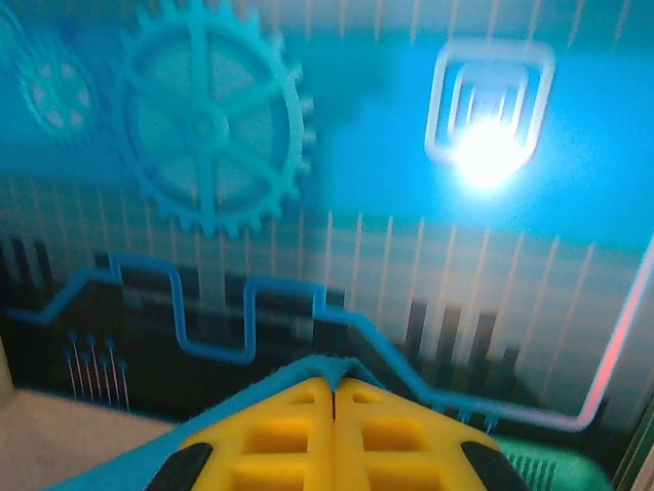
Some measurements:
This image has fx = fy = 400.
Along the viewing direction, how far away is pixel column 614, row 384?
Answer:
0.490 metres
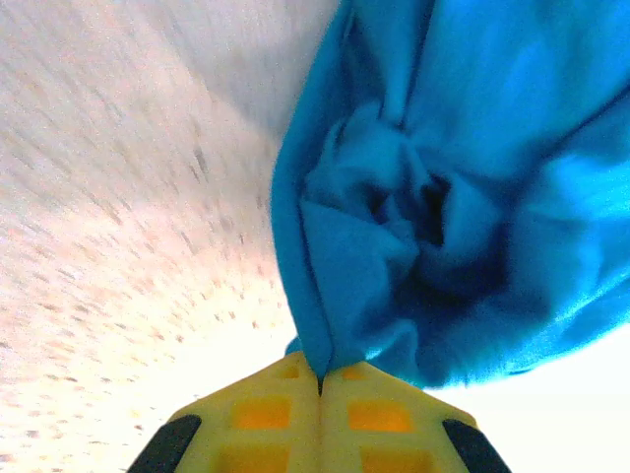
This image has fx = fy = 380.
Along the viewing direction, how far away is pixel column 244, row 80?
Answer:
0.155 metres
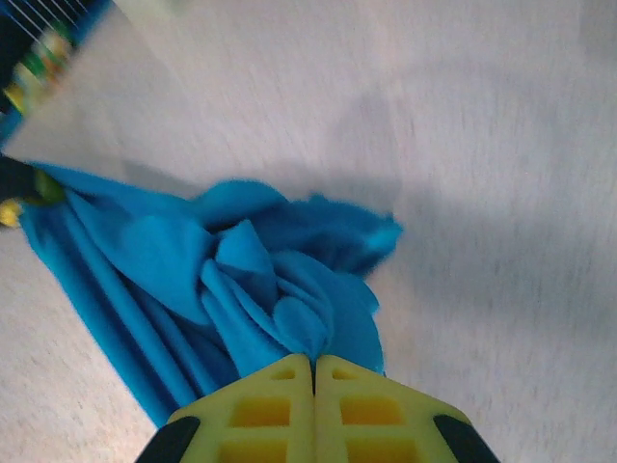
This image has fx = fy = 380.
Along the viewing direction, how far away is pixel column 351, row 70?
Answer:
0.422 metres
